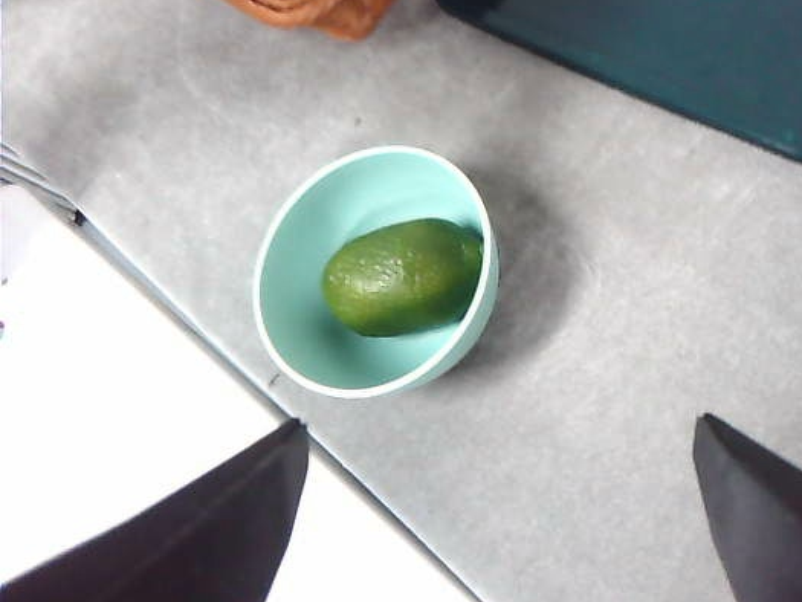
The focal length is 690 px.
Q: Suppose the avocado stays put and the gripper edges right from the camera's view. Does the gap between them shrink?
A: no
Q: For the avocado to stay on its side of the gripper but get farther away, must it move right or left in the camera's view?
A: left
